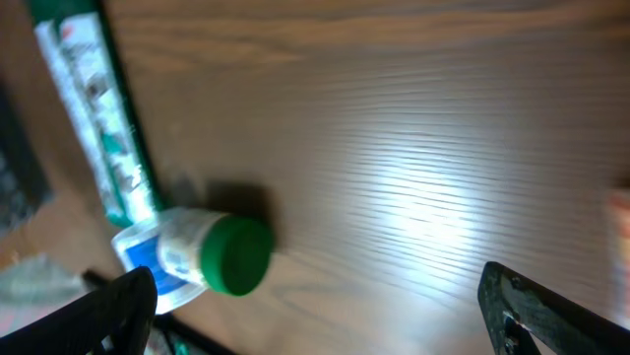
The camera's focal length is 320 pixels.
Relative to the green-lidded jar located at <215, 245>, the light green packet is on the left in the image.
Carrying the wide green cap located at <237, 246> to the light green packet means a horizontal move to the left in the frame.
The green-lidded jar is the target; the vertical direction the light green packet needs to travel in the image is down.
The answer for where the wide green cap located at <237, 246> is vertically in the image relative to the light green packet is down.
